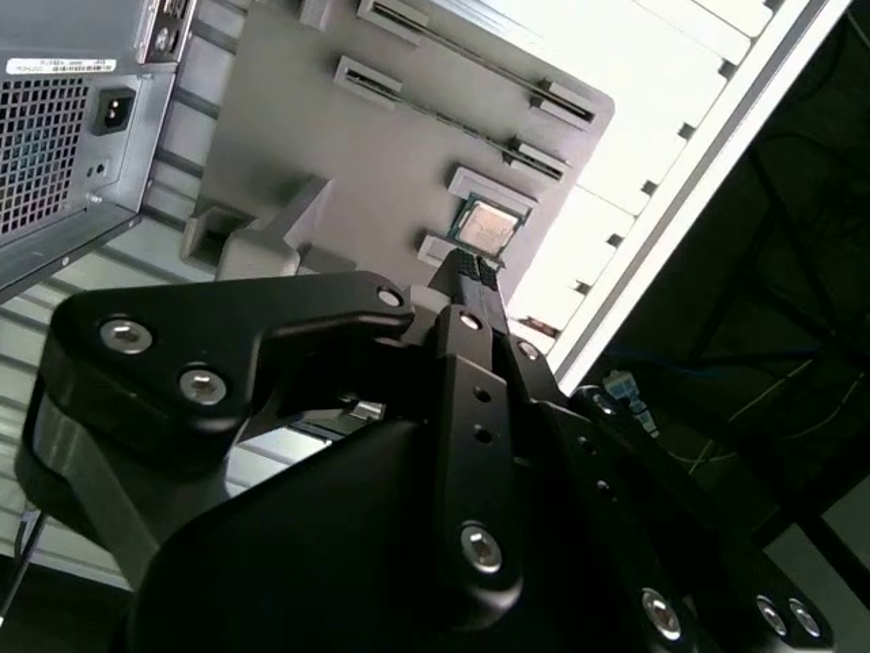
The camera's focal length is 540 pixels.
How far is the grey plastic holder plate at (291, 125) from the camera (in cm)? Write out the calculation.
True size ≈ 21.6 cm
Edge pixels: (232, 72), (563, 201)
Apparent size = √((563 - 232)² + (201 - 72)²) = 355 px
Depth = focal length · true size / apparent size = 540 · 21.6 / 355 = 32.9 cm
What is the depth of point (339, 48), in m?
0.306
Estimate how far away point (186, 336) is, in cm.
7.8
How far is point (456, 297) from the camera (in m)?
0.145
